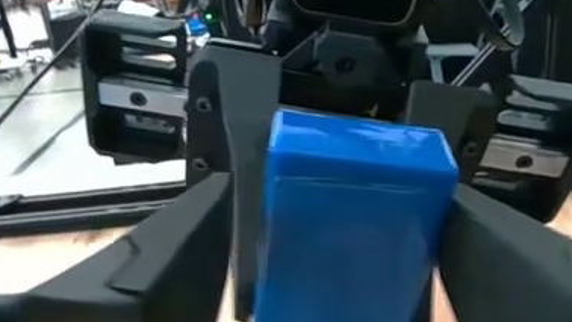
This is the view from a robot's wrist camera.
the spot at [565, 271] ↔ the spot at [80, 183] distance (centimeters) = 74.1
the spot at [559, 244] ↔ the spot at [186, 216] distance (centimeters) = 5.8
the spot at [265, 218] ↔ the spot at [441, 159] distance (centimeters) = 3.6
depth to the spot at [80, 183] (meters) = 0.725
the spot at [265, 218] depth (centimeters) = 9.9
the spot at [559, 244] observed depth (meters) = 0.074
